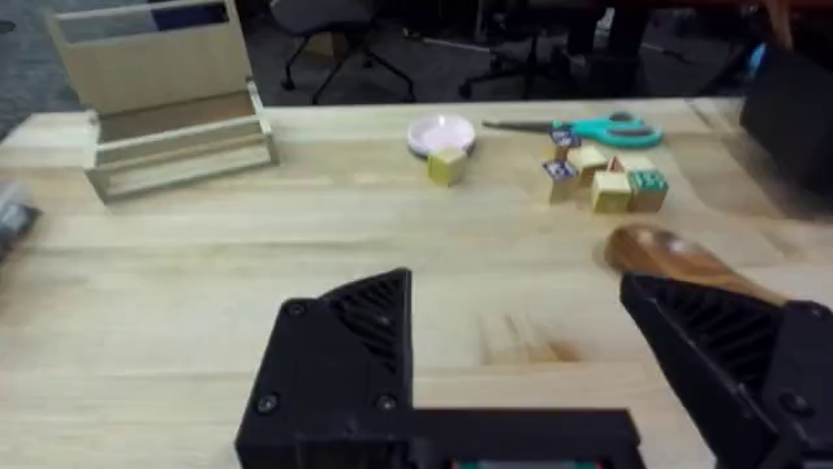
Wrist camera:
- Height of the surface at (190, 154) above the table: 0.02 m.
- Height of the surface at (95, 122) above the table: 0.05 m.
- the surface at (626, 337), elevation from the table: 0.00 m.
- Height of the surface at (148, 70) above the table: 0.09 m.
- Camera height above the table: 0.30 m.
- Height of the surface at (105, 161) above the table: 0.03 m.
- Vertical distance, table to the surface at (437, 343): 0.00 m.
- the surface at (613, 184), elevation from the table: 0.03 m.
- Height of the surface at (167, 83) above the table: 0.07 m.
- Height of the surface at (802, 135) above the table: 0.07 m.
